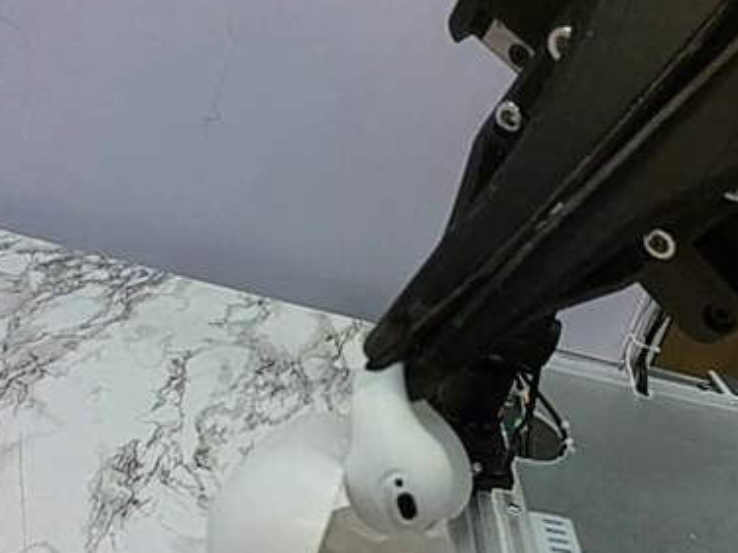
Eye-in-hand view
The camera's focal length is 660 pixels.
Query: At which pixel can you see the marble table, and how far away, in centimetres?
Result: (x=34, y=365), 49.8 centimetres
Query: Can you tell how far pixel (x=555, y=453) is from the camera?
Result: 58.0 centimetres
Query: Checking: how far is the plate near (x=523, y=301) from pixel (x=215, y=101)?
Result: I can't see the plate here.
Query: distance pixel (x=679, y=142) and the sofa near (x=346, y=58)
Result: I don't see any sofa in this image.
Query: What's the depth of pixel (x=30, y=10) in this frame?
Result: 68.2 centimetres
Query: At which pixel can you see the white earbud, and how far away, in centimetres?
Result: (x=396, y=461), 7.6 centimetres
